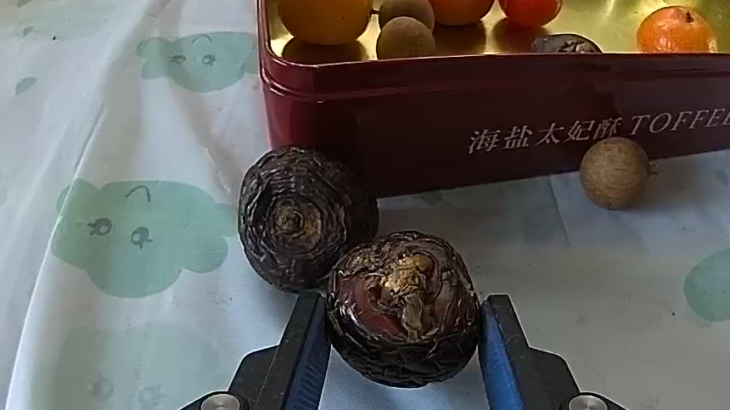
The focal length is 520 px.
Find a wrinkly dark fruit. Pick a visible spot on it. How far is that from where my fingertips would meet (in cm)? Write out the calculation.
Where the fingertips would meet: at (402, 307), depth ≈ 13.1 cm
Wrinkly dark fruit: at (401, 295), depth ≈ 10.8 cm
Forward = object depth − fingertip depth = 10.8 − 13.1 = -2.3 cm
Right of the fingertips ≈ 0.0 cm
Down from the fingertips ≈ -0.9 cm
Straight-line distance = √(forward² + right² + down²) = √((-2.3)² + 0.0² + (-0.9)²) = 2.5 cm
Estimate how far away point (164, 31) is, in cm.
22.3
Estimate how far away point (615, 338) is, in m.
0.14
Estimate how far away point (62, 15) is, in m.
0.23
